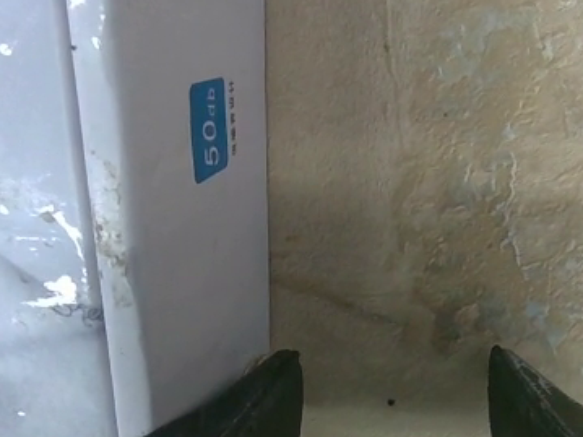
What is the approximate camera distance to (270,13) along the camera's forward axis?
5.36 inches

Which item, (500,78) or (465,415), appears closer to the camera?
(500,78)

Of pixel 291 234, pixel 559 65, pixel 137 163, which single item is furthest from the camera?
pixel 291 234

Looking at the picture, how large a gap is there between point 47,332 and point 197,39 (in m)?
0.05

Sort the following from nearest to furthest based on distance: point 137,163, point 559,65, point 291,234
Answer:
point 137,163
point 559,65
point 291,234

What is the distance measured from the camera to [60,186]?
98mm

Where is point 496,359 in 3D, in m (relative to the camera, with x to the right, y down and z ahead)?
(0.042, 0.029, 0.125)

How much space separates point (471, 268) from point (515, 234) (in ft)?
0.04

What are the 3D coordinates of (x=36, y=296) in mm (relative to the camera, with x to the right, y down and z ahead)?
(-39, 12, 105)

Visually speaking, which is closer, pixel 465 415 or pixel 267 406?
pixel 267 406

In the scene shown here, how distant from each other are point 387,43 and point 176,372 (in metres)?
0.07

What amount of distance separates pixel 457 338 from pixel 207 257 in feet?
0.20

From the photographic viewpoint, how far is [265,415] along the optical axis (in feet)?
0.36

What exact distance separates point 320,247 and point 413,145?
32 millimetres

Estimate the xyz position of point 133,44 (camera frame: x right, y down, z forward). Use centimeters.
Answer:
(-2.1, -2.4, 9.6)

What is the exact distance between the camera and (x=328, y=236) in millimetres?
146

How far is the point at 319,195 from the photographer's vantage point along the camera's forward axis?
0.473 feet

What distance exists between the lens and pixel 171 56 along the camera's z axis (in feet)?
0.34

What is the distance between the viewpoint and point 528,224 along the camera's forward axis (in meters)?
0.13

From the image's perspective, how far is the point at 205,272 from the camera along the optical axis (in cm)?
12.1

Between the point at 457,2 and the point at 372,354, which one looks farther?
the point at 372,354

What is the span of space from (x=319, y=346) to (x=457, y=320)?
3.5 cm

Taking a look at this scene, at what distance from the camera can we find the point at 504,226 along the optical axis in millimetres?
134
